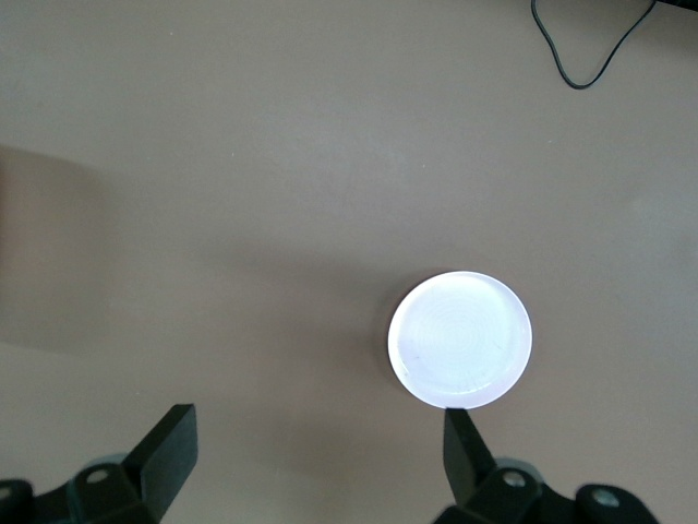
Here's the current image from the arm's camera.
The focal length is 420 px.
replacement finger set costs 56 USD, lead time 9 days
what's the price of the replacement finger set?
The replacement finger set costs 56 USD.
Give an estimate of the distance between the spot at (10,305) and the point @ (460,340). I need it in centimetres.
Approximately 61.0 centimetres.
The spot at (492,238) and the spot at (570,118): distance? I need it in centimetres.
My estimate is 17.6 centimetres.
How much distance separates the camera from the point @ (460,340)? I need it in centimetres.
Looks like 55.5 centimetres.
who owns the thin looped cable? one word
Unknown
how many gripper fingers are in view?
There are two gripper fingers in view.
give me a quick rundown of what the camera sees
A round white disc, probably a plate or lid, sits on a smooth grey-beige surface near the right gripper finger. Black gripper fingers poke in from the bottom edge, and a thin dark cable loops down at the top right. There are soft shadows on the left and around the disc.
